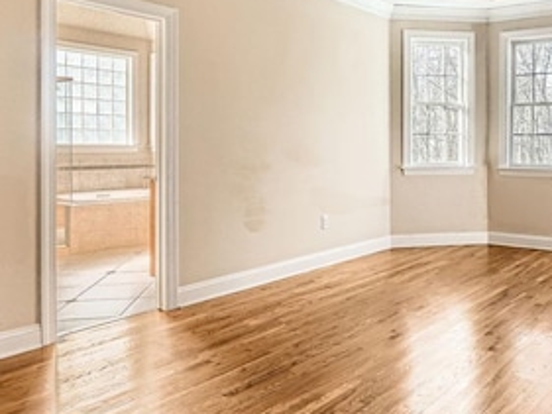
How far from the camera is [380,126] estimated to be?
599cm

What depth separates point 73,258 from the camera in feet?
21.4

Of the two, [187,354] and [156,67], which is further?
[156,67]

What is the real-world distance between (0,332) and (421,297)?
2732mm

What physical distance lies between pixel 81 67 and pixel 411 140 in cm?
433

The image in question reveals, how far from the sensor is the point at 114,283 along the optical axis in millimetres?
5253

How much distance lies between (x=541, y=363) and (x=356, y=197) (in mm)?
3146

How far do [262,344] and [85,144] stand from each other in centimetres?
489

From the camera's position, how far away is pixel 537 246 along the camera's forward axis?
5.83 metres

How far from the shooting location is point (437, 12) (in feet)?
19.5

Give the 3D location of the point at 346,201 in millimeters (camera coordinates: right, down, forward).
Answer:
(763, -70, 5680)

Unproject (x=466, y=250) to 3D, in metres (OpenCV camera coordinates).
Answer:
(2.16, 0.49, 5.92)

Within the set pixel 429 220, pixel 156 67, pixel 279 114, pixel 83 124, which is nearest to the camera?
pixel 156 67

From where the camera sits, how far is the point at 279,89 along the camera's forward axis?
193 inches

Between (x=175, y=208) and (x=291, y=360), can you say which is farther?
(x=175, y=208)

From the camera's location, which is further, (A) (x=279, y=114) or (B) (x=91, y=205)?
(B) (x=91, y=205)

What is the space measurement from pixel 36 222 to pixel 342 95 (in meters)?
3.04

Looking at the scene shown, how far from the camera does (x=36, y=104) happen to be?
11.7 ft

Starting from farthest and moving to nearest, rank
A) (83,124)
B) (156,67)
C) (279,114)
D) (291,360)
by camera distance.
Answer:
1. (83,124)
2. (279,114)
3. (156,67)
4. (291,360)

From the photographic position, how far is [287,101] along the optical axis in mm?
4972

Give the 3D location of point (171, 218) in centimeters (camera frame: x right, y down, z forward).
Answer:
(-71, 7, 426)

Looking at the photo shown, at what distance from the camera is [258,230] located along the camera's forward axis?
4.87 m

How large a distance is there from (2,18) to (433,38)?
171 inches
